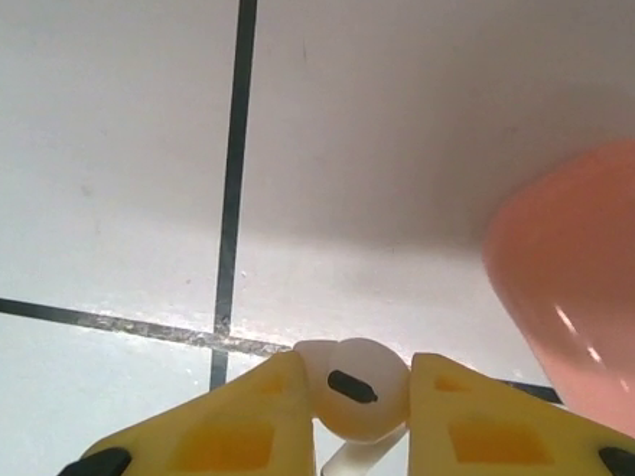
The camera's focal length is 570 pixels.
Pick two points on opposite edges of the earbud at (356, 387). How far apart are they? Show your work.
Actual span ~ 2.1 cm
Endpoints: (347, 339), (373, 466)
Span in the image = sqrt((373 - 347)**2 + (466 - 339)**2) = 130 px
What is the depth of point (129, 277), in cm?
13.7
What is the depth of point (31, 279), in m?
0.14
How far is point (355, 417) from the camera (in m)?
0.08
